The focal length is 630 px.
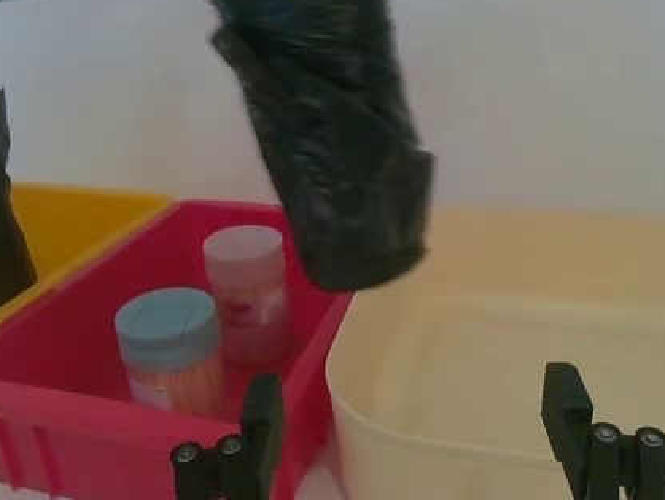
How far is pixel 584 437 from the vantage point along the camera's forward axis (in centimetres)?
14.4

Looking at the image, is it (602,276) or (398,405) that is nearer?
(398,405)

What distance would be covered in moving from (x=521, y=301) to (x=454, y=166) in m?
0.127

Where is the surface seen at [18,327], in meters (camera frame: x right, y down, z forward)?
(-0.171, 0.042, 0.357)

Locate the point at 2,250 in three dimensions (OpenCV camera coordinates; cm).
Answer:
(-23.8, 0.1, 47.2)

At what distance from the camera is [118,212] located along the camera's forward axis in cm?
52.9

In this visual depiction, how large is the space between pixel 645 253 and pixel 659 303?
0.133 feet

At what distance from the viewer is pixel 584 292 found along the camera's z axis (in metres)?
0.458

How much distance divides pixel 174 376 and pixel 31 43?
1.360 ft

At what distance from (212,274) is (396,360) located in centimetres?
13.3

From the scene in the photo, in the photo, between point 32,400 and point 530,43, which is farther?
point 530,43

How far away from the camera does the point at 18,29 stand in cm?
58.5

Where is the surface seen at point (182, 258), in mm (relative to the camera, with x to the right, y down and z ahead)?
(-118, 7, 507)

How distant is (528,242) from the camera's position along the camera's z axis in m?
0.457

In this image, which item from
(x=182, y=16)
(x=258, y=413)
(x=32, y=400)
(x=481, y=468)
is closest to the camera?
(x=258, y=413)

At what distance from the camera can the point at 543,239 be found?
1.486ft

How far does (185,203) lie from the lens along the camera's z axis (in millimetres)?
508

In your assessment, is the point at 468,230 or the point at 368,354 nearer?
the point at 368,354

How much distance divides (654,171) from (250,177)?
34.3cm

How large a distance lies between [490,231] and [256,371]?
19.7cm

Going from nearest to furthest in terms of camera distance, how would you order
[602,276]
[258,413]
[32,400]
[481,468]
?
1. [258,413]
2. [481,468]
3. [32,400]
4. [602,276]

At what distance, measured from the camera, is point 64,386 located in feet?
1.281

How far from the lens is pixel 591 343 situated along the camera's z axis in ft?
1.402
